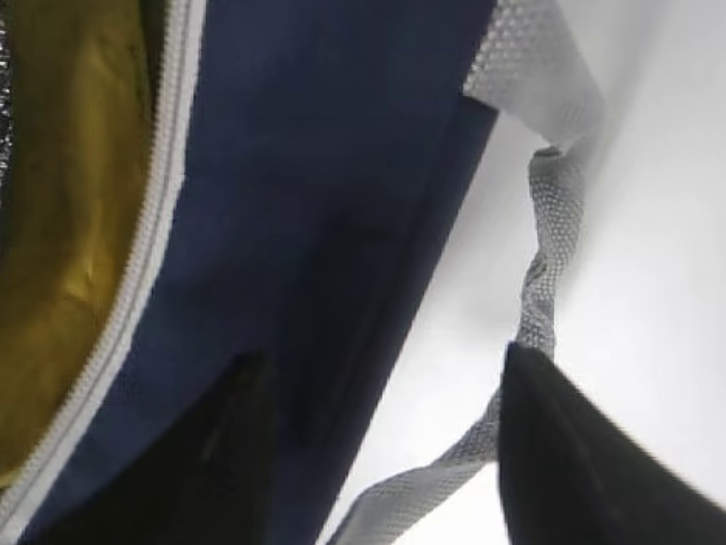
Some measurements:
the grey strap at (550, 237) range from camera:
288 mm
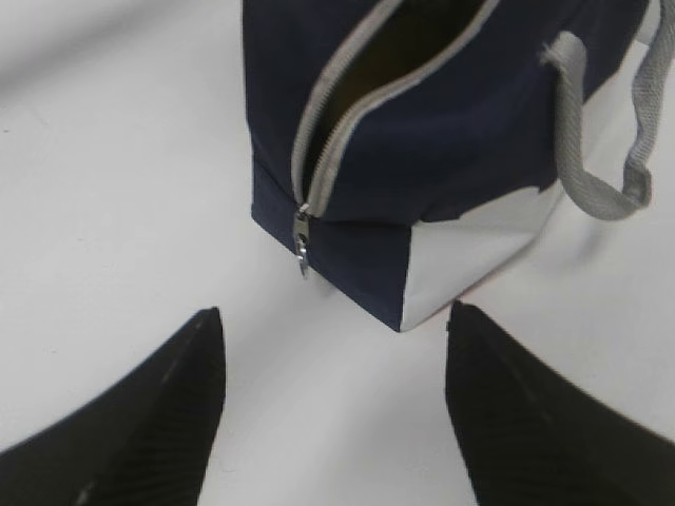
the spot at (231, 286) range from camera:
358 mm
